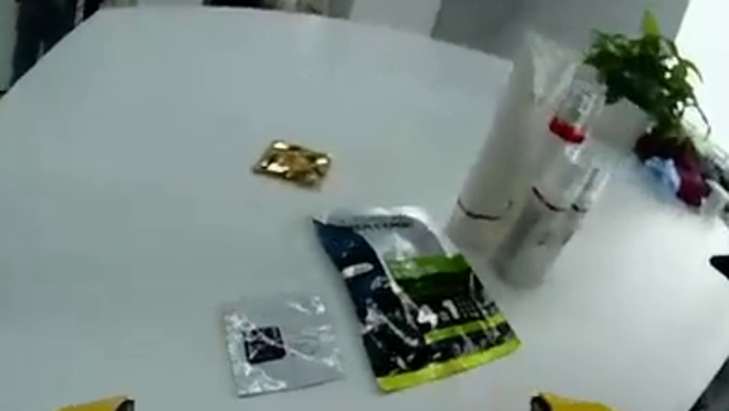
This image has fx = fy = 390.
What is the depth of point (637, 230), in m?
0.459
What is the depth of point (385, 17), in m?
2.490
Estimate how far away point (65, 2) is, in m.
1.442
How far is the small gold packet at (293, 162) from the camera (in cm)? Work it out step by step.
Physical size: about 6.6 cm
Edge pixels: (261, 154), (327, 172)
Apparent size = sqrt((327 - 261)^2 + (172 - 154)^2) = 68 px
Depth = focal length * physical size / apparent size = 390 * 6.6 / 68 = 37.9 cm
